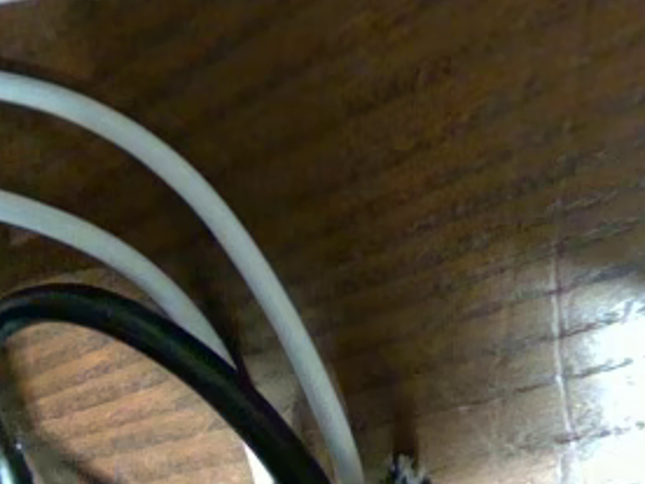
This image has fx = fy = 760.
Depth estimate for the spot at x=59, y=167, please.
Approx. 84mm
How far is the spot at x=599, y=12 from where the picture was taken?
Approx. 63mm
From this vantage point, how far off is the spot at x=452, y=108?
Approx. 70mm
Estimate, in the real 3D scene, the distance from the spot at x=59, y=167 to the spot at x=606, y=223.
Approx. 58mm
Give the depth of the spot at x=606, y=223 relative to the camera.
Approx. 72mm
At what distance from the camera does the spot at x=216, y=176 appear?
Approx. 80mm
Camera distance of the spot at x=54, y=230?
Approx. 86mm
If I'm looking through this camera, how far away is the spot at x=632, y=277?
Approx. 74mm
